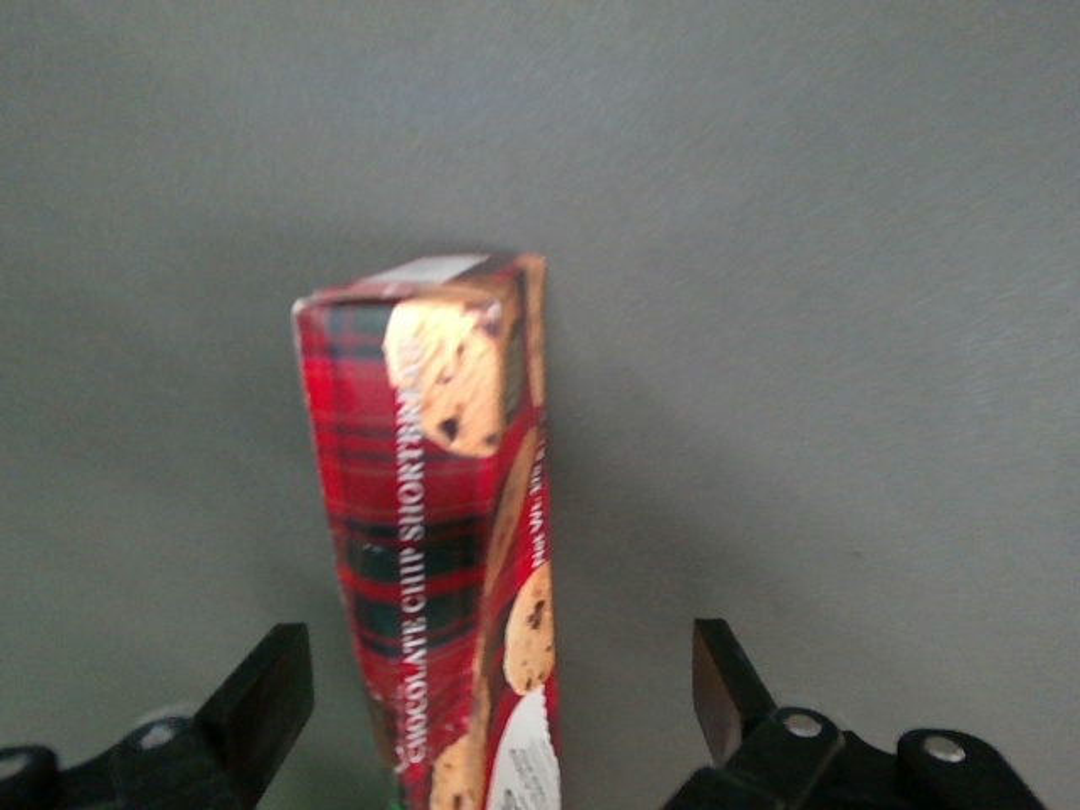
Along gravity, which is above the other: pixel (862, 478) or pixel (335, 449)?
pixel (335, 449)
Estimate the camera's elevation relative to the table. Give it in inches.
8.1 in
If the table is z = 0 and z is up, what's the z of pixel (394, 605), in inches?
3.4 in
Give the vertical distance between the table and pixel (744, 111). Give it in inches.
0.0 in
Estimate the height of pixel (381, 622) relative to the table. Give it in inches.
3.4 in
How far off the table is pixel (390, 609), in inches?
3.4 in
